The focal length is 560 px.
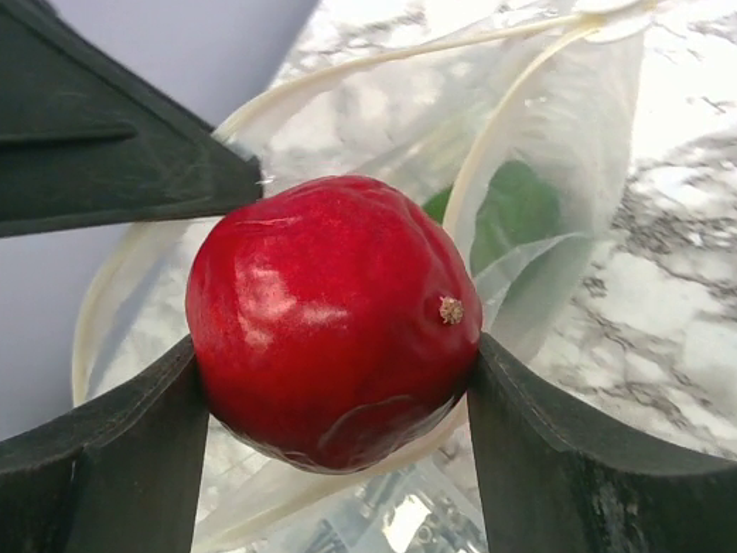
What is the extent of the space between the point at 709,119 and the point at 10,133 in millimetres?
352

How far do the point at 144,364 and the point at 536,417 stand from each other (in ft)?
1.754

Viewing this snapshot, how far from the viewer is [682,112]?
33.6 centimetres

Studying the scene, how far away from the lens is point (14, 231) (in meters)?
0.139

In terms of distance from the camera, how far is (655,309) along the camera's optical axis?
0.305m

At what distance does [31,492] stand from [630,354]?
303mm

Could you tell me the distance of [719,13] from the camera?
0.346 m

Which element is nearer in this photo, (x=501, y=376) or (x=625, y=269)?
(x=501, y=376)

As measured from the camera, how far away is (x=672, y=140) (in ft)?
1.094

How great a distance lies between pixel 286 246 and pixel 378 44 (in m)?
0.472

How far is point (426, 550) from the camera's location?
320 mm

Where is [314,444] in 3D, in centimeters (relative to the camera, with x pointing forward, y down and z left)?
(11.4, 3.5, 1.1)

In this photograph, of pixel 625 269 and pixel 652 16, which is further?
pixel 652 16

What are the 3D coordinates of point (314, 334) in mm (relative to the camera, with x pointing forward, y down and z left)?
(106, 11, 10)

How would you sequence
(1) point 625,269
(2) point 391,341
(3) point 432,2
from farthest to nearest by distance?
(3) point 432,2 → (1) point 625,269 → (2) point 391,341

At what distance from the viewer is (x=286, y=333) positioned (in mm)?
106

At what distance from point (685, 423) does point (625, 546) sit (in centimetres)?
26.0

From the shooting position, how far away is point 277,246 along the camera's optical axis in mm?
112

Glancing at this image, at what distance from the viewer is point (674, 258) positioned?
0.309 m

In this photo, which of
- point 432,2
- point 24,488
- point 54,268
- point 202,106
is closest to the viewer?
point 24,488

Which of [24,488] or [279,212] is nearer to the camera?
[24,488]

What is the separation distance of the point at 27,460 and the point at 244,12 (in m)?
0.645

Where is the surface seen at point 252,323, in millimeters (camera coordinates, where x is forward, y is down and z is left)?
(108, 9, 23)
